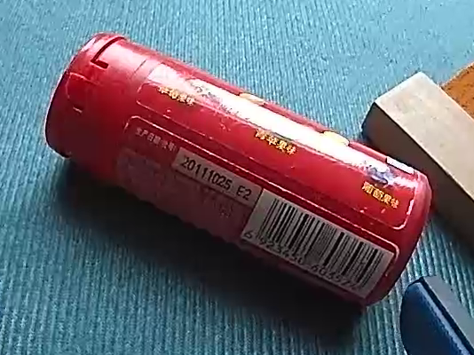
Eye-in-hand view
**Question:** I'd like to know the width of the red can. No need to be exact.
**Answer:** Around 3 centimeters.

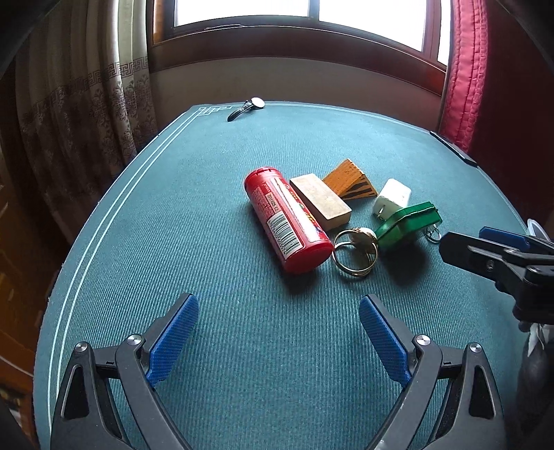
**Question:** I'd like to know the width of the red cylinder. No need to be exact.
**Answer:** Around 3 centimeters.

